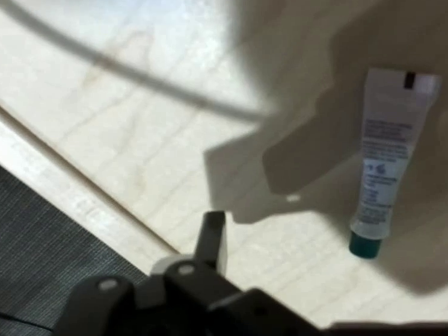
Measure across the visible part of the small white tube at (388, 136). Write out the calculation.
Real size ≈ 7.0 cm
Endpoints: (356, 255), (406, 72)
Size in pixels = sqrt((406 - 356)^2 + (255 - 72)^2) = 190 px
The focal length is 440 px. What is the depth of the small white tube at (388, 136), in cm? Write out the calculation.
Depth = focal length * real size / size in pixels = 440 * 7.0 / 190 = 16.2 cm
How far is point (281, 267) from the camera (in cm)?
19.6
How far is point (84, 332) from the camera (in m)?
0.091
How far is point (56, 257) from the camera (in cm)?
116.3
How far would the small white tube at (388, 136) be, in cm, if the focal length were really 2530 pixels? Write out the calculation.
Depth = focal length * real size / size in pixels = 2530 * 7.0 / 190 = 93.2 cm
